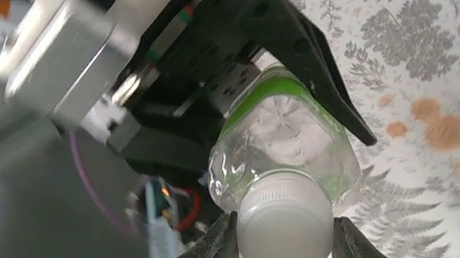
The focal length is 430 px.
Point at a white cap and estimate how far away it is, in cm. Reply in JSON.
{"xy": [284, 222], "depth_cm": 13.8}
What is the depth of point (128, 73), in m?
0.195
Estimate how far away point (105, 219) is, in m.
0.628
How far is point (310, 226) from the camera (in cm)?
13.9
